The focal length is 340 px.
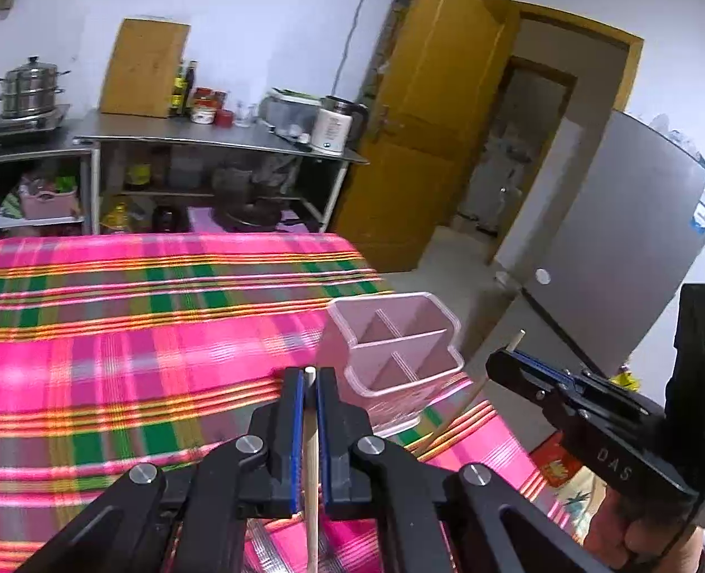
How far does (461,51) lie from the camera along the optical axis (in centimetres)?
141.1

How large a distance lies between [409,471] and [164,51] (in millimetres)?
1597

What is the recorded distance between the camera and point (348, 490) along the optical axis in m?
0.07

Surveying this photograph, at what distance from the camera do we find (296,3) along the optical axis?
3.923 feet

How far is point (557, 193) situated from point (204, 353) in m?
3.02

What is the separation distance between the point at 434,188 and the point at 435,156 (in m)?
0.22

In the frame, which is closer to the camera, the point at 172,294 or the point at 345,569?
the point at 345,569

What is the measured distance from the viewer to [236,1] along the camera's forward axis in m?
1.06

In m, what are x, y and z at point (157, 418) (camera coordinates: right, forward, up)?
(-0.197, 0.293, -0.137)

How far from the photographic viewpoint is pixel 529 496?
0.37 meters

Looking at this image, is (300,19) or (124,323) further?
(300,19)

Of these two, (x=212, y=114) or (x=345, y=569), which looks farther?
(x=212, y=114)

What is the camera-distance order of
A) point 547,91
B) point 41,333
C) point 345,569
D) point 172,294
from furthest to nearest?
point 547,91 > point 172,294 > point 41,333 > point 345,569

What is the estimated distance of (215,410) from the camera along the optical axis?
331mm

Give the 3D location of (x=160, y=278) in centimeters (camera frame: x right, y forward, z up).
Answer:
(-28.8, 45.9, 1.3)

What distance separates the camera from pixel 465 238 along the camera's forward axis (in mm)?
3522

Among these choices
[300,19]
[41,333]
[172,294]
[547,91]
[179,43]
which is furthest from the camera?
[547,91]

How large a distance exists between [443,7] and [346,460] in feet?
5.98

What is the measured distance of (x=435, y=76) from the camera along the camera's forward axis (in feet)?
4.73

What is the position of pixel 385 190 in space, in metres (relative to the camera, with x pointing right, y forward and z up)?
(0.180, 1.762, 0.506)

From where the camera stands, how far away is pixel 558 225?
2.54 metres

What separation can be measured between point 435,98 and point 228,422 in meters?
1.73

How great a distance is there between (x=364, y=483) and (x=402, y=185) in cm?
186.1
